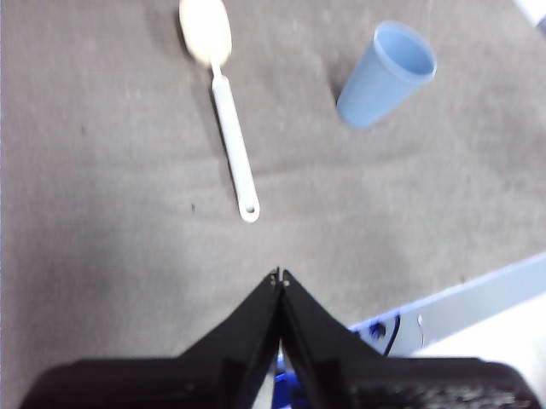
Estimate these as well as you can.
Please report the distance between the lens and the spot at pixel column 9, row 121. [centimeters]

Around 33.6 cm

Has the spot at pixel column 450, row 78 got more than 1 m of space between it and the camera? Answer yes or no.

No

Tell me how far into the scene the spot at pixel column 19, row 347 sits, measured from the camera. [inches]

Around 10.5 in

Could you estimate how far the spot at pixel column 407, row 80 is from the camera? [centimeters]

Around 40.2 cm

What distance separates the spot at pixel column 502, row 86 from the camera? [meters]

Around 0.692 m

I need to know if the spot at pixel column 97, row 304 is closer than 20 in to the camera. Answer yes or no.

Yes

